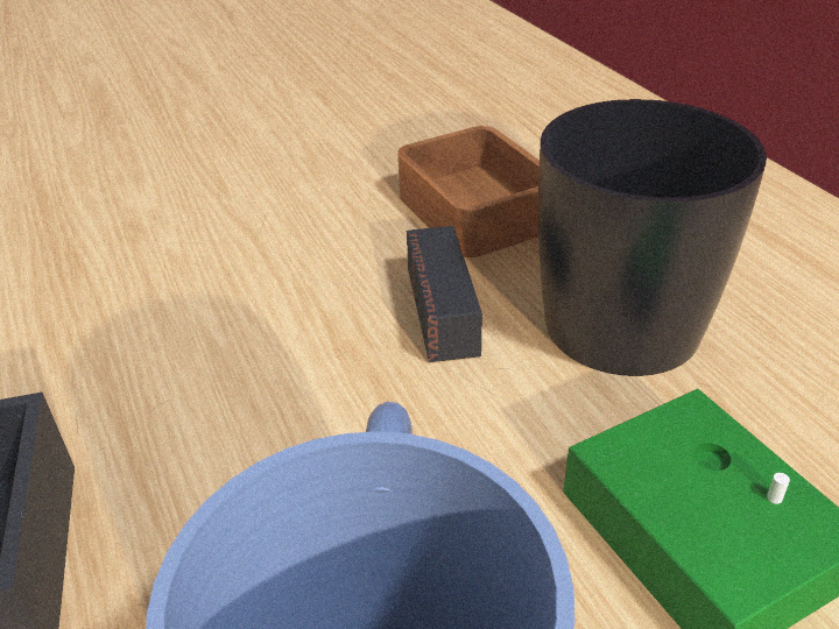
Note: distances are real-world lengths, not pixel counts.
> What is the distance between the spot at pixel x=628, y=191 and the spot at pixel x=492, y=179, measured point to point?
10.5 cm
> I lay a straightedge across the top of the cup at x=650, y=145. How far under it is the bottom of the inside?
7.5 cm
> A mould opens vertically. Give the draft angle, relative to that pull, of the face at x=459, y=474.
0°
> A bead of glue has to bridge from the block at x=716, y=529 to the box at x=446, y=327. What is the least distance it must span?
7.2 cm
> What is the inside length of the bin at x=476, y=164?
6.5 cm
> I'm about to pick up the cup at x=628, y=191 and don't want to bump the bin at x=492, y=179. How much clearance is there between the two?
3.7 cm
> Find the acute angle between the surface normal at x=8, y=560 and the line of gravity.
0°
